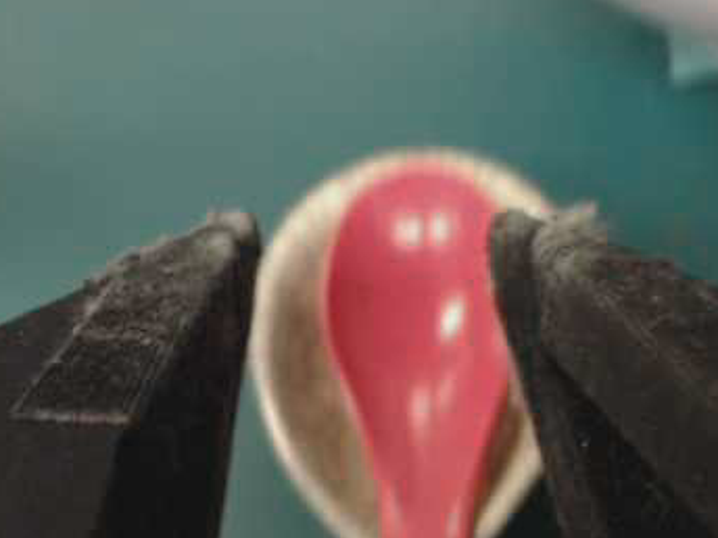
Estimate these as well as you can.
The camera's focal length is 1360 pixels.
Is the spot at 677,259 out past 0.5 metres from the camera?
no

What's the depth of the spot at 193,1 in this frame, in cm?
35.8 centimetres

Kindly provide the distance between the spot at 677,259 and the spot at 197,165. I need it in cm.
11.3 centimetres

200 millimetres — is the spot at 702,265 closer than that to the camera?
no

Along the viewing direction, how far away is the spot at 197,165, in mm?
320 millimetres

